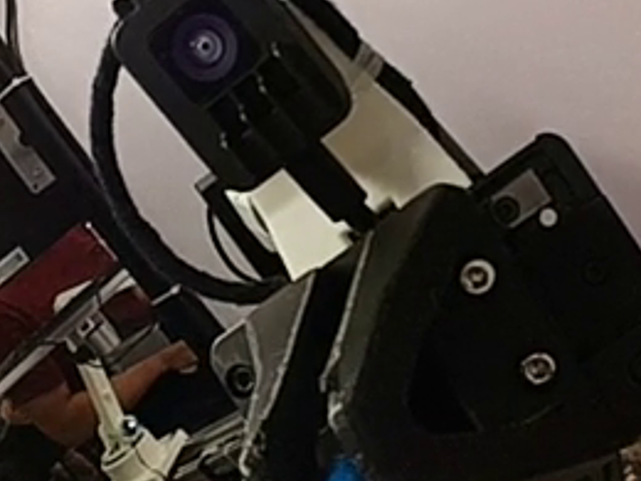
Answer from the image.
more distant: point <437, 287> or point <124, 117>: point <124, 117>
distance from camera to point <551, 35> (m): 0.671
camera depth of point <351, 395> (m): 0.113
point <60, 65> distance to camera (m): 0.776
depth to point <166, 460> (m): 1.399
point <484, 408> distance from lens (m): 0.159
spatial distance point <124, 117> to point <437, 287> (m): 0.677
